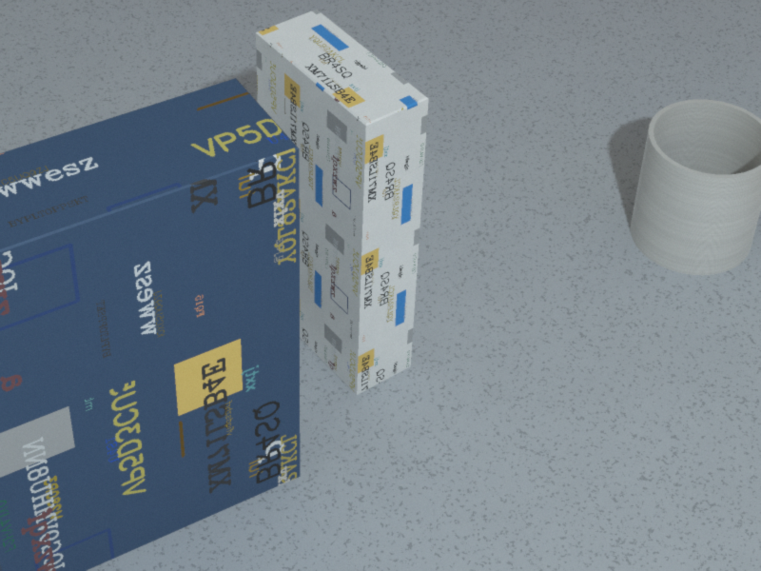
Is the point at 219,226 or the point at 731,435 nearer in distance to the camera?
the point at 219,226

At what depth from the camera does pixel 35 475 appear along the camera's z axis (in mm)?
727

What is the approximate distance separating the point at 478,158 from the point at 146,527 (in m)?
0.368

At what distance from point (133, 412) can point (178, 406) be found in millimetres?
24

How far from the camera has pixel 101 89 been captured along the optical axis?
3.550ft

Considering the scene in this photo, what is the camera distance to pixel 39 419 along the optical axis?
0.705m

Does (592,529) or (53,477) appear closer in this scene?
(53,477)

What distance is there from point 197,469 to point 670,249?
33.6 centimetres

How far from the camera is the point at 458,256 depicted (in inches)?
38.23

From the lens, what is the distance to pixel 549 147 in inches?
41.45

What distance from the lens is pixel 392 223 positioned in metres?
0.811

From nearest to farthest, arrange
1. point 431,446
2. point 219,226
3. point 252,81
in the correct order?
point 219,226
point 431,446
point 252,81

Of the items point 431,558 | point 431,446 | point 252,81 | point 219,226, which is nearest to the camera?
point 219,226

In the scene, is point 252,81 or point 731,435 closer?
point 731,435

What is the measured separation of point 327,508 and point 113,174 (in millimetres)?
241

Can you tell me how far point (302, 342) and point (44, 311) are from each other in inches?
10.47

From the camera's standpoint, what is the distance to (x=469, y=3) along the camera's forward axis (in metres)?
1.175

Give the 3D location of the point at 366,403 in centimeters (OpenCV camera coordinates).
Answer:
(-0.8, 6.5, 88.0)

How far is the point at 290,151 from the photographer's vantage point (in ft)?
2.251

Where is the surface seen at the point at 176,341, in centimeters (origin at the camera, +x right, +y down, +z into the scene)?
(-9.3, 2.5, 72.2)

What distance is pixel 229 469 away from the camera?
0.803m

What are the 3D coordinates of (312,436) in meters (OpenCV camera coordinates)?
(-0.037, 0.082, 0.861)

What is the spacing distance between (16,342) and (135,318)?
0.181ft
